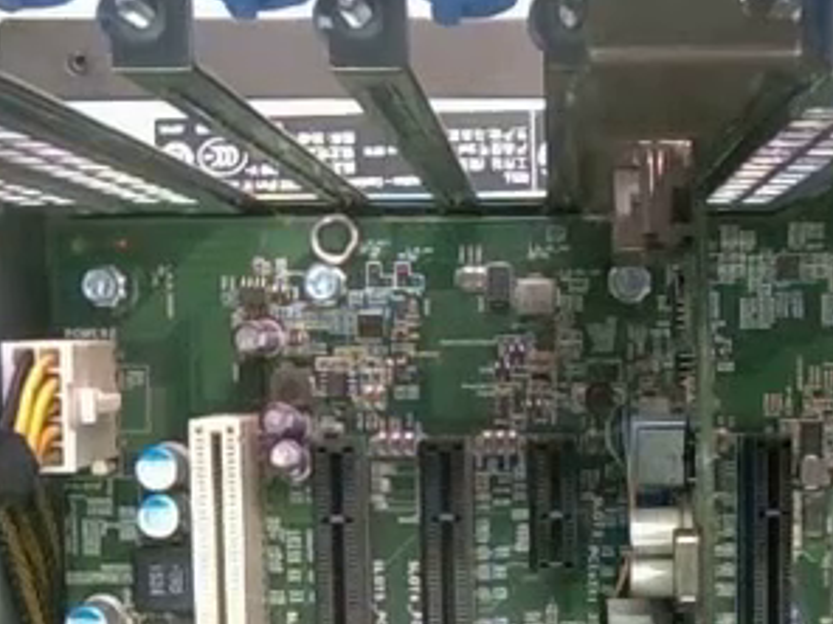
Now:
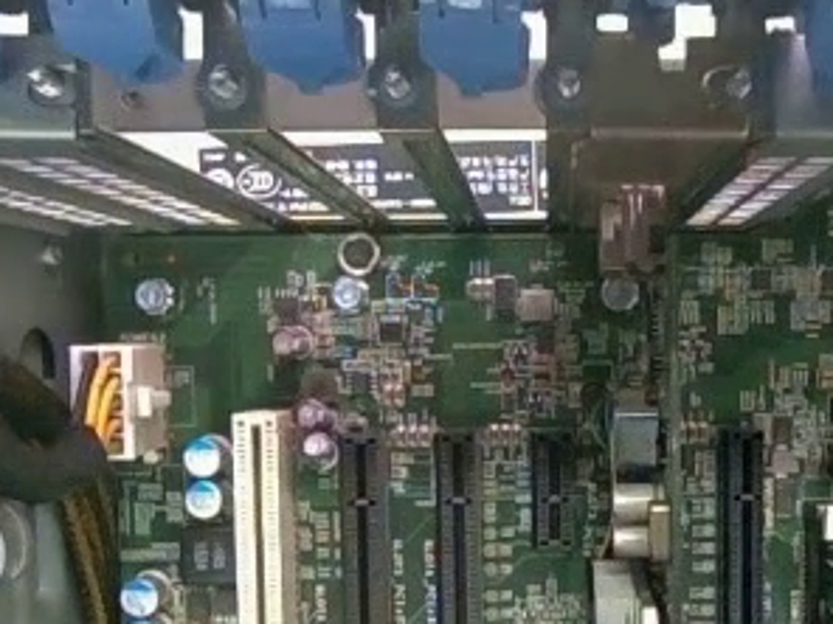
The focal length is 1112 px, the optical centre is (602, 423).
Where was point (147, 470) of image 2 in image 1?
[96, 483]
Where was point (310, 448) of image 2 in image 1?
[279, 458]
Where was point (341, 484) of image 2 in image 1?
[315, 499]
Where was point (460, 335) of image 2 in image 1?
[448, 330]
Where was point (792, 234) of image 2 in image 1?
[824, 217]
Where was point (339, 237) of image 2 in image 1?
[312, 219]
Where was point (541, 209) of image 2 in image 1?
[541, 188]
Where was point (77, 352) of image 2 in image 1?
[9, 349]
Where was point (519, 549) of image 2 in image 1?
[515, 571]
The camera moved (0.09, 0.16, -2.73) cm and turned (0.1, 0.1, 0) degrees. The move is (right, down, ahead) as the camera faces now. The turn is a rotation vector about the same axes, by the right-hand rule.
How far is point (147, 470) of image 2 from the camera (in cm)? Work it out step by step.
Match in image 1: (96, 483)
Lens distortion: small
Corrected for the turn = (96, 483) rotated by (-0.1, -0.1, 0) degrees = (94, 485)
Parallax in x = 94 - 147 = -53 px
Pixels from centre = 94 - 602 = -508 px
Depth = (focal length × move right - pixels from centre × move ahead) / parallax = (1112 × 0.09 - (-508) × (-2.73)) / (-53) = (100.08 - 1386.84) / (-53) = -1286.76 / (-53) = 24.3 cm
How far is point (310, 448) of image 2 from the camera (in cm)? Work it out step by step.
Match in image 1: (279, 458)
Lens distortion: small
Corrected for the turn = (279, 458) rotated by (-0.1, -0.1, 0) degrees = (277, 460)
Parallax in x = 277 - 310 = -33 px
Pixels from centre = 277 - 602 = -325 px
Depth = (focal length × move right - pixels from centre × move ahead) / parallax = (1112 × 0.09 - (-325) × (-2.73)) / (-33) = (100.08 - 887.25) / (-33) = -787.17 / (-33) = 23.9 cm
